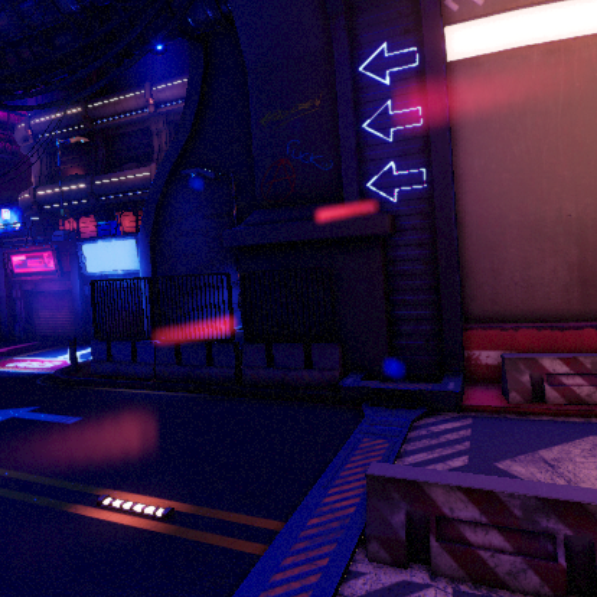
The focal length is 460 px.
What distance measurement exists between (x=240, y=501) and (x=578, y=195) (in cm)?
952

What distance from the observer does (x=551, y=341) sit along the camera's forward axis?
10.3 metres

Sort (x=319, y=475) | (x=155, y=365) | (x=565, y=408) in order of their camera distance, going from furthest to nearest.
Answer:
(x=155, y=365)
(x=565, y=408)
(x=319, y=475)

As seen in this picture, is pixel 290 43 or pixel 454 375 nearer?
pixel 454 375

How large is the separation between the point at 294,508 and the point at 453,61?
10229 mm

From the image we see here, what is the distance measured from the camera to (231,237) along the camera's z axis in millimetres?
12092

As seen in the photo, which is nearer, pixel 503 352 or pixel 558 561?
pixel 558 561

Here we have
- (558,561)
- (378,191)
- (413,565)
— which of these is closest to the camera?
(558,561)

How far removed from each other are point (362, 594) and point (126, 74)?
30183 millimetres

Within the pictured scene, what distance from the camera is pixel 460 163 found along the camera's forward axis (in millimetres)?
11023

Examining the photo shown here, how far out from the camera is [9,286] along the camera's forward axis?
23.7 meters

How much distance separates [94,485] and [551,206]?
10671 mm

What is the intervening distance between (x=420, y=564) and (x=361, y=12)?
36.7 feet

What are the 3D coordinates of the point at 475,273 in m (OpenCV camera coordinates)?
(4.21, -0.66, 11.20)

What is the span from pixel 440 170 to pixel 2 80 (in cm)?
1640

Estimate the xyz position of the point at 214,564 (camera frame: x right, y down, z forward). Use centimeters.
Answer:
(-92, 284, 520)

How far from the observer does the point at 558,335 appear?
405 inches

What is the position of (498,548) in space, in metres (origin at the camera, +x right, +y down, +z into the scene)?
(1.89, 2.36, 4.69)

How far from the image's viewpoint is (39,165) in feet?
98.5

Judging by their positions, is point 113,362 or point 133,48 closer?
point 113,362

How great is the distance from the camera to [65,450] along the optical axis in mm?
8593

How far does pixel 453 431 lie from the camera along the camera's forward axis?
8496 mm

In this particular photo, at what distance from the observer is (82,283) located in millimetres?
21711
